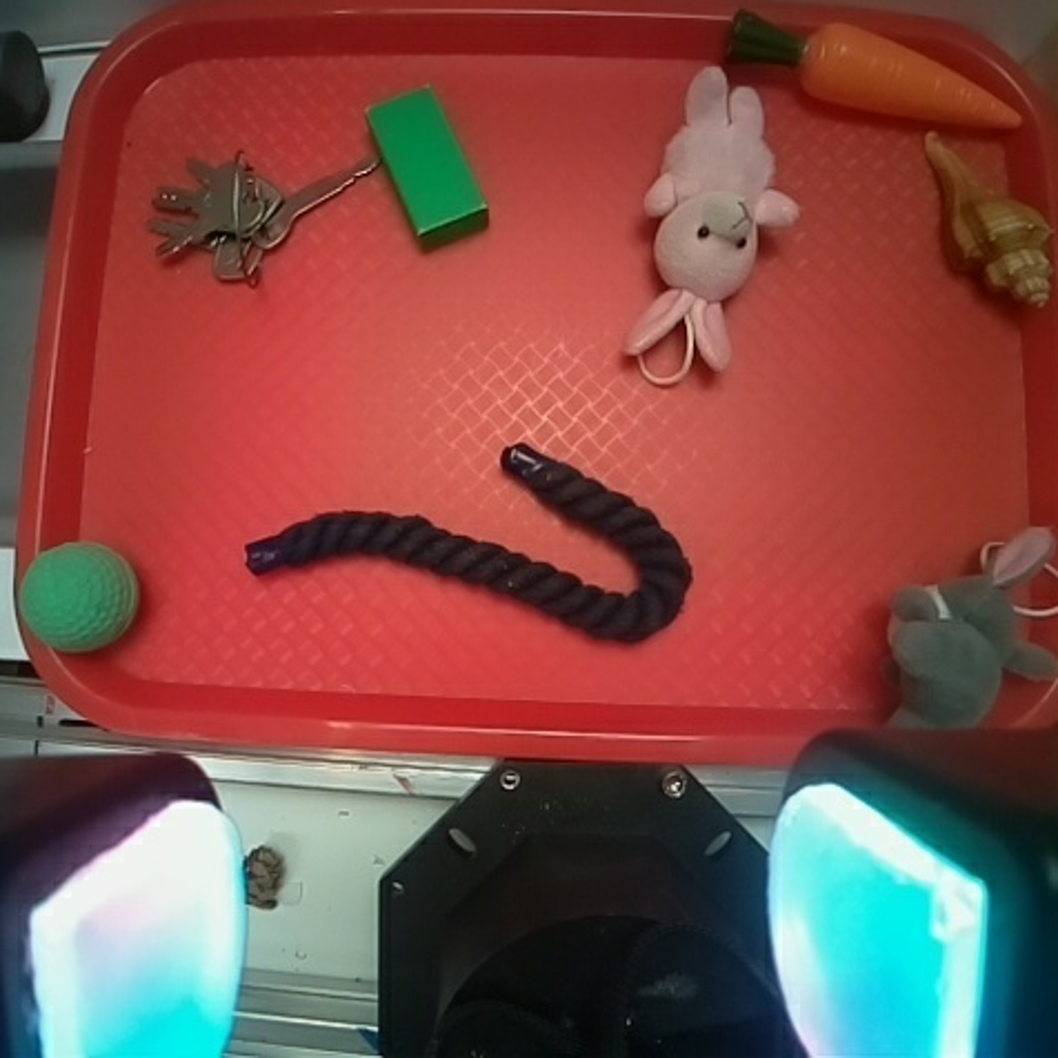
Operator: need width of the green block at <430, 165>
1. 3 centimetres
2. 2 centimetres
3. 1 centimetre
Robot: 1
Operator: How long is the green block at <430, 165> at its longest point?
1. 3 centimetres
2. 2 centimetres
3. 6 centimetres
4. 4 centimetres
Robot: 3
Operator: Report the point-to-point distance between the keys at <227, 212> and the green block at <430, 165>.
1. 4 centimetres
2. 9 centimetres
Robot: 2
